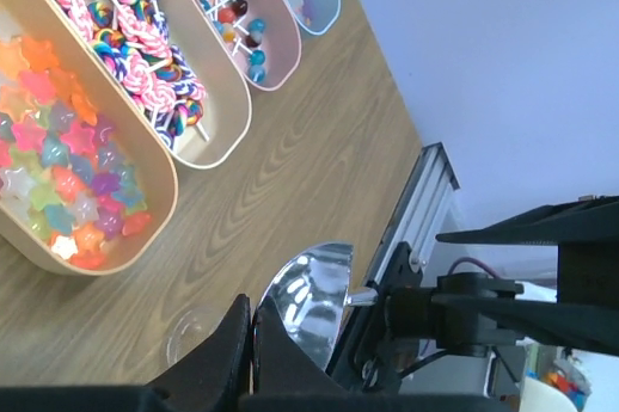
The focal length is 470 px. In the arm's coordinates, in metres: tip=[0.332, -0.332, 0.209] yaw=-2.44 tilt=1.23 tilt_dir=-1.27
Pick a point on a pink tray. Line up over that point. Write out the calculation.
Pink tray: at (267, 5)
Going straight down, the gripper lands at: (27, 313)
Gap right in the picture ~ 0.167 m
Gap up in the picture ~ 0.277 m
Picture right, in the arm's axes = (cos(yaw), sin(yaw)) = (cos(-2.44), sin(-2.44)) = (-0.764, -0.645)
Picture up, in the arm's axes = (-sin(yaw), cos(yaw)) = (0.645, -0.764)
Move = gap right * picture right + gap up * picture up = 0.167 * (-0.764, -0.645) + 0.277 * (0.645, -0.764) = (0.051, -0.319) m
Target = tip + move = (0.332, -0.332) + (0.051, -0.319) = (0.383, -0.651) m
Distance to move = sqrt(0.051**2 + (-0.319)**2) = 0.323 m
Already lined up (within 0.02 m)? 0.323 >= 0.02, so no
